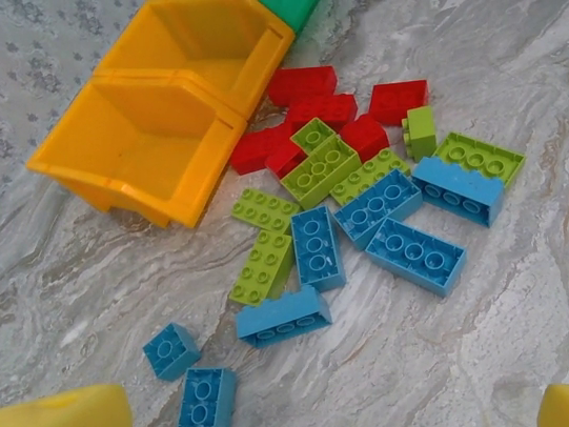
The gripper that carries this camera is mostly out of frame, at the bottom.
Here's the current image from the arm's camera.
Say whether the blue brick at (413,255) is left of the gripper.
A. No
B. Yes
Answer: A. No
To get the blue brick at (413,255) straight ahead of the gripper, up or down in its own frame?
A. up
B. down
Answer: B. down
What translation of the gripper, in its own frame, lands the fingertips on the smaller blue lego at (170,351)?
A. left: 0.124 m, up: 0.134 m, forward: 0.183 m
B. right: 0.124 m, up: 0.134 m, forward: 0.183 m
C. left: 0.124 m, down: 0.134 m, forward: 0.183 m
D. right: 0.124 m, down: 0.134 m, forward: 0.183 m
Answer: C. left: 0.124 m, down: 0.134 m, forward: 0.183 m
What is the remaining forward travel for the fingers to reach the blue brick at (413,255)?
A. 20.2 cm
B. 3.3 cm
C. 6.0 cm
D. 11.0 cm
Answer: A. 20.2 cm
